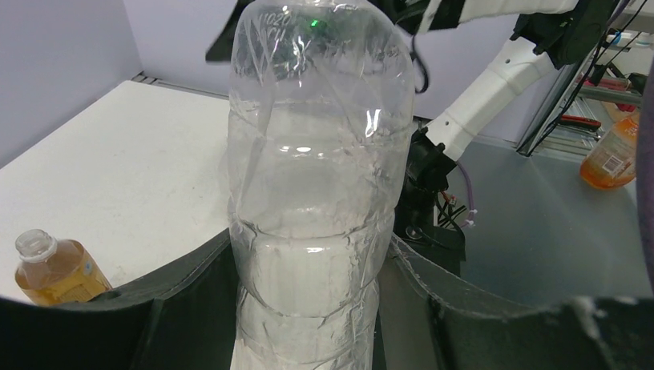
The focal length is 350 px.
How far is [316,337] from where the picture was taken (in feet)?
0.318

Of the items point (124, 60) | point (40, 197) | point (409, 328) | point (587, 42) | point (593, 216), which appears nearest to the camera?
point (409, 328)

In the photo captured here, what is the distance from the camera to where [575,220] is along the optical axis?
0.691m

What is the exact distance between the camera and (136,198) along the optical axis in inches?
24.46

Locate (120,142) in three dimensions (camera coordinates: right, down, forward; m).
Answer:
(-0.438, -0.089, 0.726)

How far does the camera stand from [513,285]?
0.567 meters

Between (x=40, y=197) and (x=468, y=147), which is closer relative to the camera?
(x=40, y=197)

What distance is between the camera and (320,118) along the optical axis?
8.1 cm

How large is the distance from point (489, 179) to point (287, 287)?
0.757 m

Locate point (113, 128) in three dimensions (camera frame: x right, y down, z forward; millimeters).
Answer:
(-474, -125, 760)

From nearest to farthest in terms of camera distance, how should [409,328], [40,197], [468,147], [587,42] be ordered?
[409,328]
[587,42]
[40,197]
[468,147]

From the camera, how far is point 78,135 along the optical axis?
73.4cm

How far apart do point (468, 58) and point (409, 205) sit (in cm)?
37.5

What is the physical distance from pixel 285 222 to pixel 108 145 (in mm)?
782

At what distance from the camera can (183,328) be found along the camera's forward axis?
3.09 inches

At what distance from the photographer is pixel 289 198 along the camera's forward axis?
0.085 metres

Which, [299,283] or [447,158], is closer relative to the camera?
[299,283]

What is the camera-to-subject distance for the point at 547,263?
0.608 metres

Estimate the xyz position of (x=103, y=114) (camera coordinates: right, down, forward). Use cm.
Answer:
(-51.9, -16.5, 79.5)

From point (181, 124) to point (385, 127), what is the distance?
2.614 ft

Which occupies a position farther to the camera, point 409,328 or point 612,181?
point 612,181

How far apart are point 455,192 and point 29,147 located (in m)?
0.883

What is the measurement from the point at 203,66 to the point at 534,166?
2.837 ft
